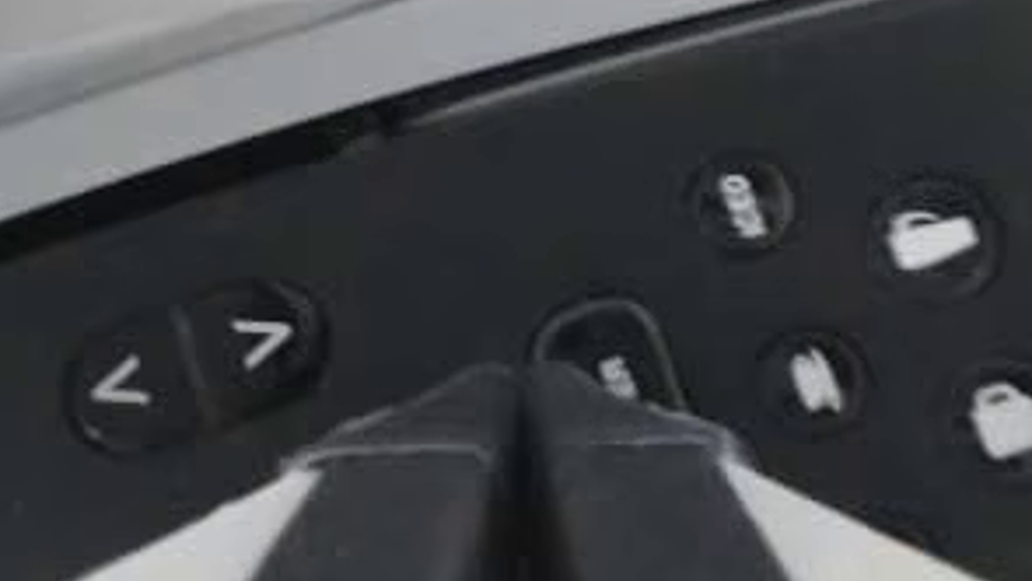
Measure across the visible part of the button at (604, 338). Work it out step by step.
True size ≈ 1.1 cm
Endpoints: (554, 316), (672, 370)
Apparent size = √((672 - 554)² + (370 - 316)²) = 130 px
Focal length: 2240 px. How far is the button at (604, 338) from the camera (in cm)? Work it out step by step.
Distance = focal length × true size / apparent size = 2240 × 1.1 / 130 = 19.0 cm
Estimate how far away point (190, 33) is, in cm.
21.2
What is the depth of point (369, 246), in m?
0.185
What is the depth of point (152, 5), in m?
0.214
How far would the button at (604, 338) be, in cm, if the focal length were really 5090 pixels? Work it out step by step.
Distance = focal length × true size / apparent size = 5090 × 1.1 / 130 = 43.1 cm
